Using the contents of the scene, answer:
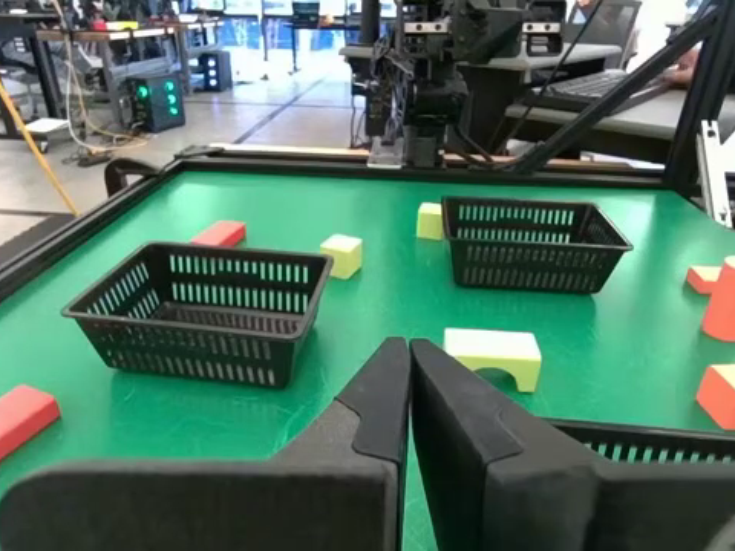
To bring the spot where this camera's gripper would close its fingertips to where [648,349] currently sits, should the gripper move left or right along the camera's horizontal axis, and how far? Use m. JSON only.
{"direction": "right", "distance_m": 0.210}

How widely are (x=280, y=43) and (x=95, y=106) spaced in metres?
1.91

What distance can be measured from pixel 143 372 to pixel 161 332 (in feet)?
0.17

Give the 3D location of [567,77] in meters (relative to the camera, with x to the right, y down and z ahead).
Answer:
(0.442, -0.438, 1.101)

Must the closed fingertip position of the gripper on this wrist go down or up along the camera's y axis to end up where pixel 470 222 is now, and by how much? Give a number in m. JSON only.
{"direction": "up", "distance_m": 0.076}

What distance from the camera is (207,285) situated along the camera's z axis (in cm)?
40.7

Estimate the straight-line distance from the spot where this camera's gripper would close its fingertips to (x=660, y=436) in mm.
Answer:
205

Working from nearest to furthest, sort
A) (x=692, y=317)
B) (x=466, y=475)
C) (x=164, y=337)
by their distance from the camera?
(x=466, y=475), (x=164, y=337), (x=692, y=317)

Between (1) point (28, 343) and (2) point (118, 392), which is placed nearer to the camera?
(2) point (118, 392)

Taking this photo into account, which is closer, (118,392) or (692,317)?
(118,392)

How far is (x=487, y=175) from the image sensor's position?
2.424ft

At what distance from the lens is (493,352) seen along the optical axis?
0.33 m

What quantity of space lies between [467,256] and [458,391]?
1.228 feet

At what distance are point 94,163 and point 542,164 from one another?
3870mm

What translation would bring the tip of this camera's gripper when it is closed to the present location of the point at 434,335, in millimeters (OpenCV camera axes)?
(45, 28, 289)

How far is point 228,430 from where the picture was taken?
11.89 inches

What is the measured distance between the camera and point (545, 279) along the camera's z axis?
450 mm

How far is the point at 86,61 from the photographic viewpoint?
4194mm

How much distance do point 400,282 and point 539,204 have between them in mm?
173

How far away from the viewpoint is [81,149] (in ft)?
13.21

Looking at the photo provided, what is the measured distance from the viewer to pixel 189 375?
334mm

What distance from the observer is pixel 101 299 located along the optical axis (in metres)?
0.34

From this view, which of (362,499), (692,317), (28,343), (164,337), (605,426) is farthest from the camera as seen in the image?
(692,317)

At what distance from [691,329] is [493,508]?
17.24 inches

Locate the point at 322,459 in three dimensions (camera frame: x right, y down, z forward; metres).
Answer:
(-0.005, 0.022, 0.058)

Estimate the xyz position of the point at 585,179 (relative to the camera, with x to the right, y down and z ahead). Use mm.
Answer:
(320, -140, 731)

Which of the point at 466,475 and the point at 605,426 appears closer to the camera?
the point at 466,475
